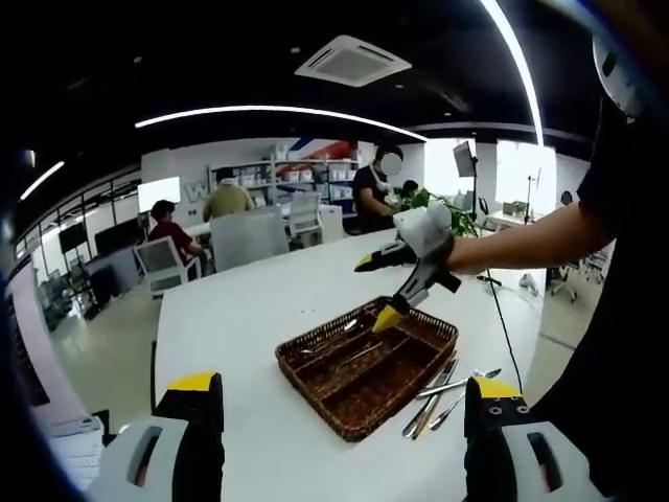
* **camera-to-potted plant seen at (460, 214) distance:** 29.4 inches
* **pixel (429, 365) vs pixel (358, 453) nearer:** pixel (358, 453)
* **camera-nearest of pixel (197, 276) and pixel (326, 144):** pixel (197, 276)
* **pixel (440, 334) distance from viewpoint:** 20.1 inches
